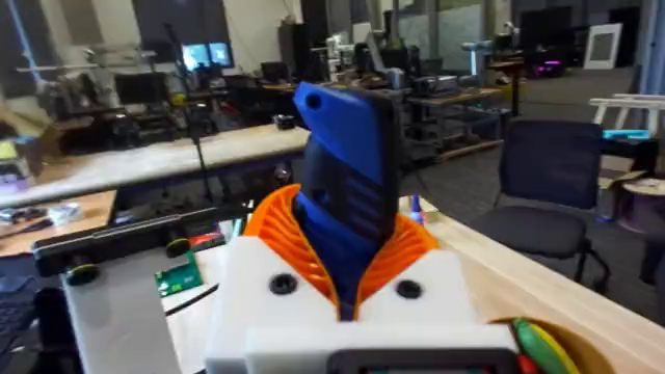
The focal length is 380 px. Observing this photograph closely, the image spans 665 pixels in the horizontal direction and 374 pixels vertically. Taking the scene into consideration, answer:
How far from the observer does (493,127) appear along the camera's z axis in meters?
4.695

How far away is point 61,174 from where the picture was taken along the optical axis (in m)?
2.102

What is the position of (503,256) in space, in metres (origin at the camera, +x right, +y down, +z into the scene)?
(0.330, 0.148, 0.754)

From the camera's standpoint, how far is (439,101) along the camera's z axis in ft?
13.437

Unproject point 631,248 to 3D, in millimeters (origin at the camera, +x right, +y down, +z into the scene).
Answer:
(1717, 394, 2215)

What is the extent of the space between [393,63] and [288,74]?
2144 millimetres

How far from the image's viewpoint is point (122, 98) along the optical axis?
4.110 meters

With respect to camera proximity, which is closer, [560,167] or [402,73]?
[560,167]

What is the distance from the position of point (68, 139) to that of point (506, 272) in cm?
341.8

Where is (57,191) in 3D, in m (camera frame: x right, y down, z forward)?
(-1.318, 0.048, 1.789)

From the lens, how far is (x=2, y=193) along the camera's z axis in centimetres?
179.7

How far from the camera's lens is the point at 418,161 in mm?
4019

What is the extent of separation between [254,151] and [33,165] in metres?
1.194

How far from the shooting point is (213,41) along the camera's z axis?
18.137 feet

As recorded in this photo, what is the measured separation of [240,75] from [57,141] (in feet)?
11.132

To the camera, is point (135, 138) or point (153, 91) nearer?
point (135, 138)

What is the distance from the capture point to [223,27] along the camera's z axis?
5547mm

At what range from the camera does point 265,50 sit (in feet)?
19.550

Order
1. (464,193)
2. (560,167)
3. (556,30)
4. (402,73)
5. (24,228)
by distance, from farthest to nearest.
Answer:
(556,30)
(402,73)
(464,193)
(560,167)
(24,228)

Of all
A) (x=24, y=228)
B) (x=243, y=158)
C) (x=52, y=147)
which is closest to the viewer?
(x=24, y=228)

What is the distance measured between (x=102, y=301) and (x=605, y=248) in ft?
8.691

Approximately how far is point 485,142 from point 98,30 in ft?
16.511
